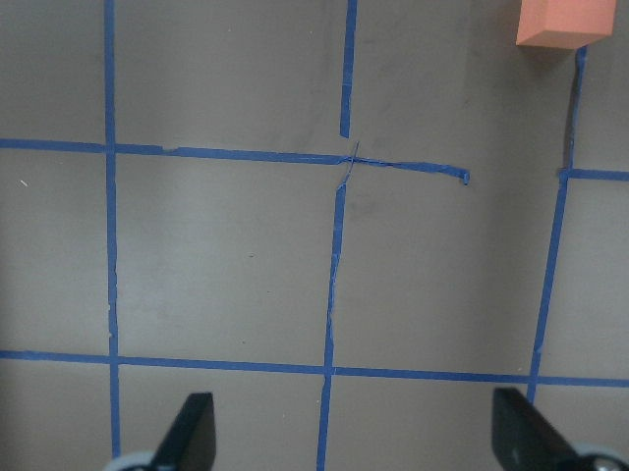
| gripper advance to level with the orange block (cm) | 27.2 |
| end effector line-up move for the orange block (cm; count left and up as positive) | -19.6, 22.2 |
